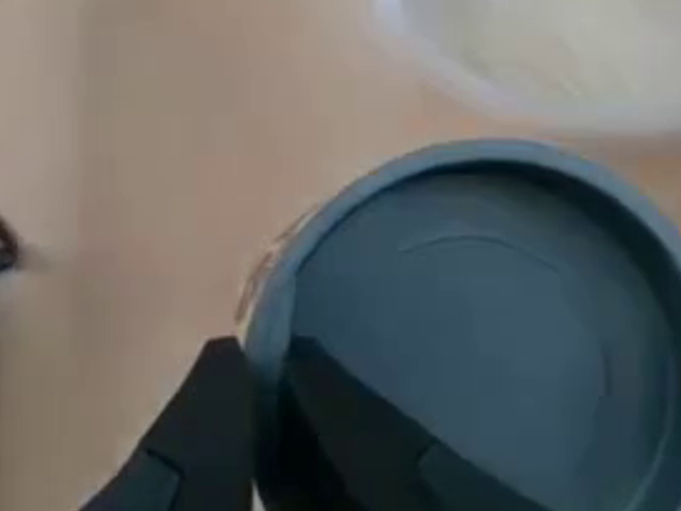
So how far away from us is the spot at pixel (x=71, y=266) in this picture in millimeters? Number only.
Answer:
298
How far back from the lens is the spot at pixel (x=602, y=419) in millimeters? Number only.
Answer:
122
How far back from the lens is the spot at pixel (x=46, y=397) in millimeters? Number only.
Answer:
269
